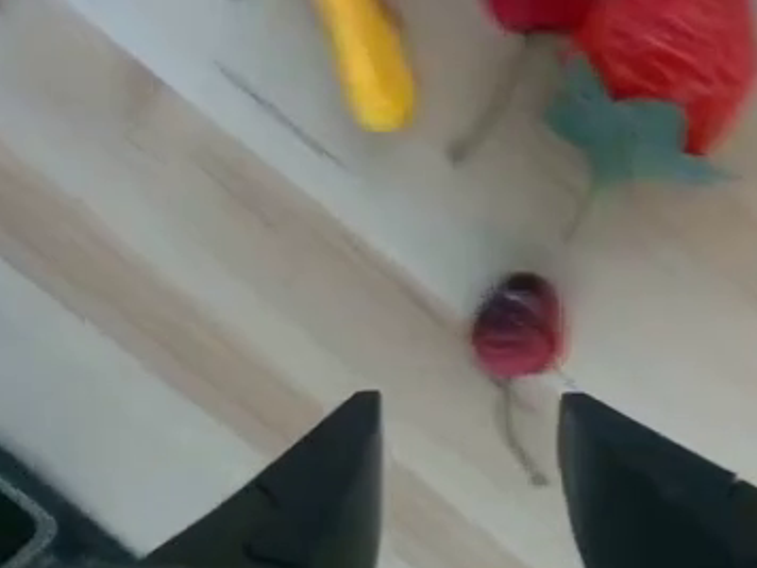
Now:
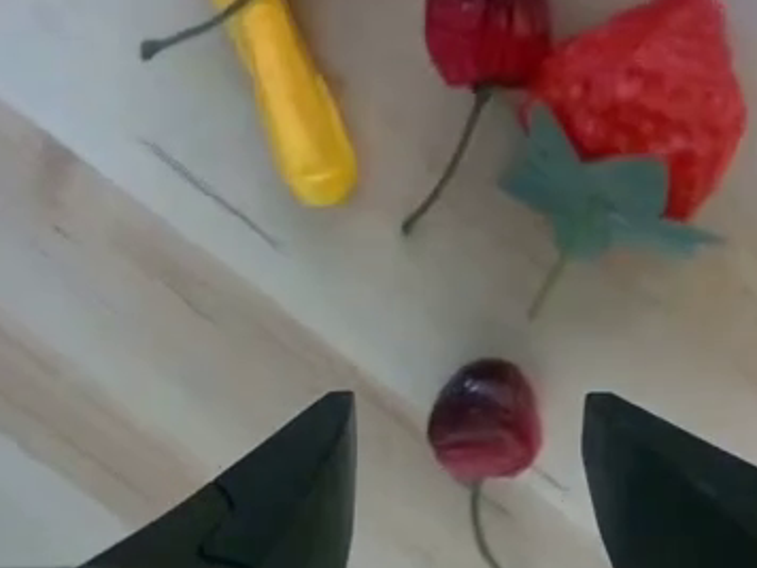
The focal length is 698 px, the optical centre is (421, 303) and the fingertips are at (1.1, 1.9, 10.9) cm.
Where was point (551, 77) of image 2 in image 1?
[591, 25]
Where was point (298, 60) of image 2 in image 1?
[366, 1]
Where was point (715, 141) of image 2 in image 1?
[732, 87]
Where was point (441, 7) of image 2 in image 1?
out of view
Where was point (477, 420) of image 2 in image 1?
[512, 323]
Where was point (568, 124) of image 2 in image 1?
[603, 68]
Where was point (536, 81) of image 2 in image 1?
[578, 28]
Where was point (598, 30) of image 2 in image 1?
out of view
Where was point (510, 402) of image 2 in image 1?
[542, 311]
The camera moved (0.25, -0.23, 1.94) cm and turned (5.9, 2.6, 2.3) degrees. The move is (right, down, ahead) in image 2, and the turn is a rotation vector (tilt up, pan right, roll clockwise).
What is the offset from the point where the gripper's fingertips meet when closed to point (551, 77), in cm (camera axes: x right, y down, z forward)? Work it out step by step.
Match in image 1: (591, 25)
Lens distortion: small
With the camera's turn undone = (591, 25) rotated by (-5.9, -2.6, -2.3) degrees = (543, 102)
Shift in y = 102 − 77 = 25 px
Pixels from centre = 102 − 303 = -201 px
Depth = (focal length × move down − pixels from centre × move ahead) / shift = (698 × (-0.23) − (-201) × 1.94) / 25 = (-160.54 − (-389.94)) / 25 = 229.4 / 25 = 9.2 cm
Right of the camera = (x − centre x) × depth / focal length = (551 − 421) × 9.2 / 698 = 1.7 cm
Down from the camera = (y − centre y) × depth / focal length = (77 − 303) × 9.2 / 698 = -3.0 cm
From the fingertips = (right, down, depth) − fingertips = (1.7, -3.0, 9.2) − (1.1, 1.9, 10.9) = (0.6, -4.9, -1.7) cm
Would the fingertips close on that exact spot? no
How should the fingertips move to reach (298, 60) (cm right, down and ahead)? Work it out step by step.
Match in image 1: (366, 1)
Lens distortion: small
With the camera's turn undone = (366, 1) rotated by (-5.9, -2.6, -2.3) degrees = (326, 85)
Shift in x = 326 − 298 = 28 px
Pixels from centre = 326 − 421 = -95 px
Depth = (focal length × move right − pixels from centre × move ahead) / shift = (698 × 0.25 − (-95) × 1.94) / 28 = (174.5 − (-184.3)) / 28 = 358.8 / 28 = 12.8 cm
Right of the camera = (x − centre x) × depth / focal length = (298 − 421) × 12.8 / 698 = -2.3 cm
Down from the camera = (y − centre y) × depth / focal length = (60 − 303) × 12.8 / 698 = -4.5 cm
From the fingertips = (right, down, depth) − fingertips = (-2.3, -4.5, 12.8) − (1.1, 1.9, 10.9) = (-3.4, -6.4, 1.9) cm
Would the fingertips close on that exact spot? no
